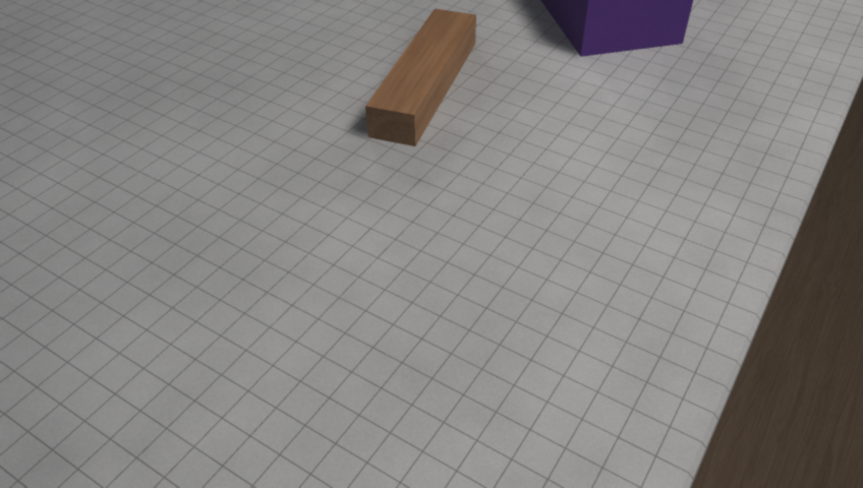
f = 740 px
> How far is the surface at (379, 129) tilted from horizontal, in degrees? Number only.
90
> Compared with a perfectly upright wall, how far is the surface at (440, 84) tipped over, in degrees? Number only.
1
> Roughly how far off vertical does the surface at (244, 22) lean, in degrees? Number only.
90
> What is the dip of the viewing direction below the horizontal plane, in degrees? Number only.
44
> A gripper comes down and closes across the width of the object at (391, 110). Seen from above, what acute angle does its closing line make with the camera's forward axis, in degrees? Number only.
71
